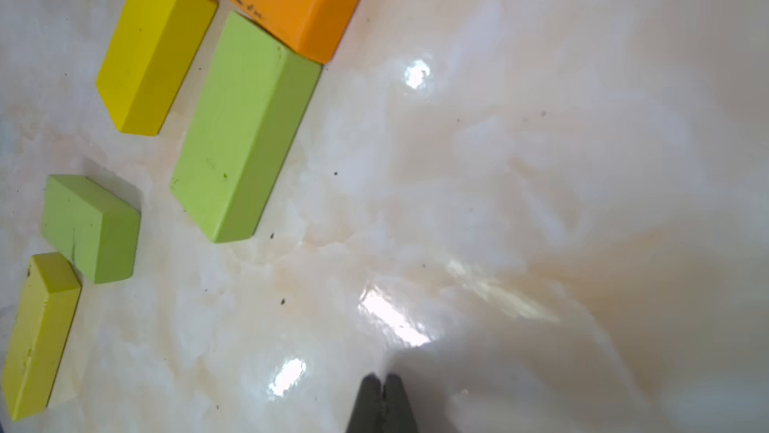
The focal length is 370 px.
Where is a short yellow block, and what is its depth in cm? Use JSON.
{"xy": [171, 5], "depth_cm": 12.5}
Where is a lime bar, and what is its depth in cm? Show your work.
Location: (262, 80)
Edge pixels: (203, 232), (275, 39)
Span in pixels = sqrt((275 - 203)^2 + (232 - 39)^2) = 206 px
True span: about 5.9 cm
Depth = focal length * true span / span in pixels = 370 * 5.9 / 206 = 10.6 cm
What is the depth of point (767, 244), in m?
0.062
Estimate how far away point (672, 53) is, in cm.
6.8
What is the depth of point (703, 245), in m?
0.066
